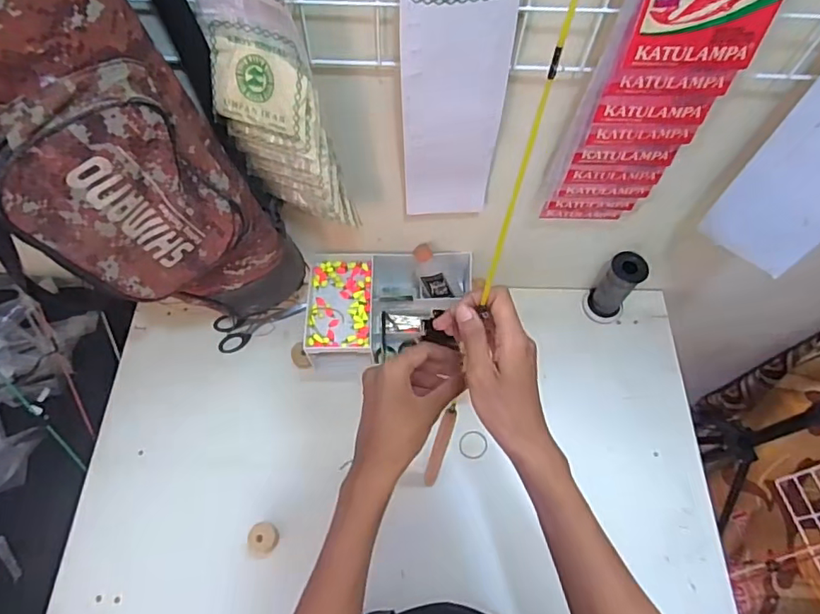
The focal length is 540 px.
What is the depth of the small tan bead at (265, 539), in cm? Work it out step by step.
Opposite edges: (262, 521), (262, 557)
Actual size ≈ 4.6 cm
Size in the image = 557 - 521 = 36 px
Depth = focal length * actual size / size in the image = 540 * 4.6 / 36 = 69.0 cm
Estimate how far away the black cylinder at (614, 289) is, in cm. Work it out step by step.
Opposite edges: (640, 255), (592, 313)
Actual size ≈ 11.1 cm
Size in the image = sqrt((640 - 592)^2 + (313 - 255)^2) = 75 px
Depth = focal length * actual size / size in the image = 540 * 11.1 / 75 = 79.9 cm
